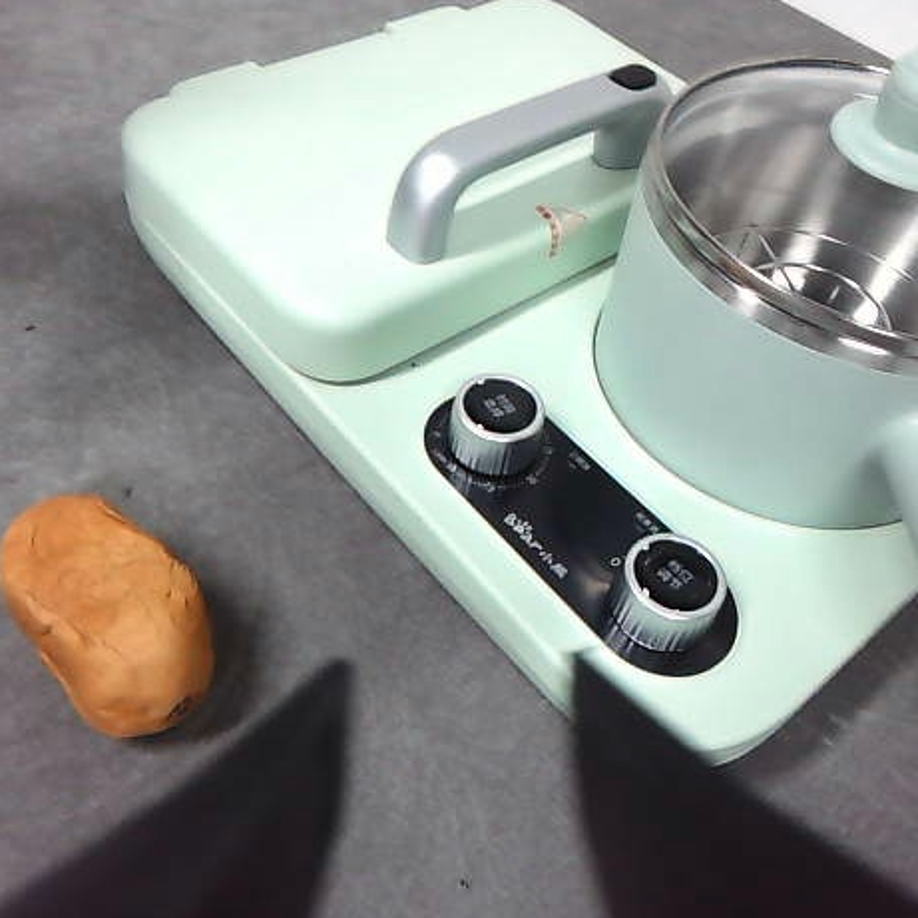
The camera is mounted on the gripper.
Suppose I rotate this shot 90° counterclockwise to make it portrait. Will the potato sit higher or lower in the frame than the lid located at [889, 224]? Lower.
Turned a quarter turn clockwise, would the potato sit above the lid in the picture? Yes.
Using the usual image convention with the origin at the top-left corner, which has a greater row index: the lid or the potato? The potato.
After mirroring the image left-to-right, which would appear higher, the potato or the lid? The lid.
